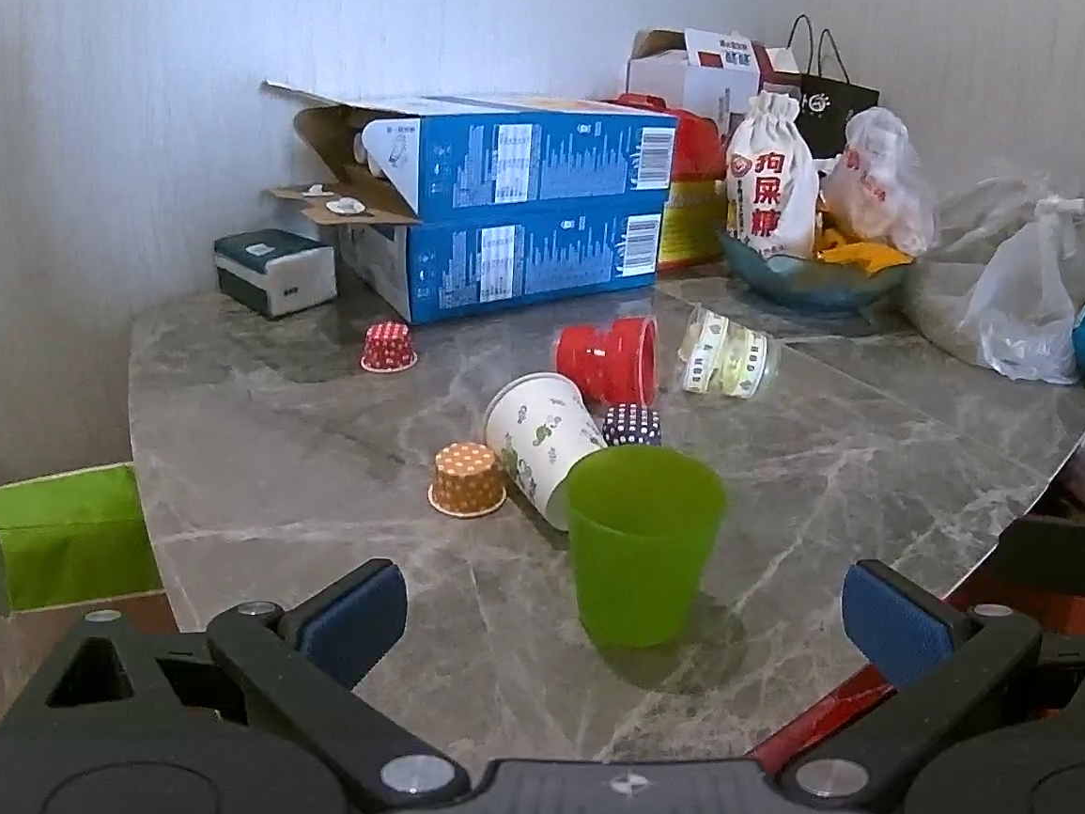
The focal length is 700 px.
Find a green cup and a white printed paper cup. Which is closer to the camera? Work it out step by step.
Green cup: at (646, 509), depth: about 34.3 cm
White printed paper cup: at (536, 424), depth: about 41.4 cm
Compare the depths: 34.3 < 41.4
Closer to the camera: green cup
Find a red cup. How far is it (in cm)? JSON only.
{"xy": [610, 365], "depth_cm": 52.2}
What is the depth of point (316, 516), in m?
0.405
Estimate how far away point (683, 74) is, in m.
0.923
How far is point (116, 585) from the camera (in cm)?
41.7
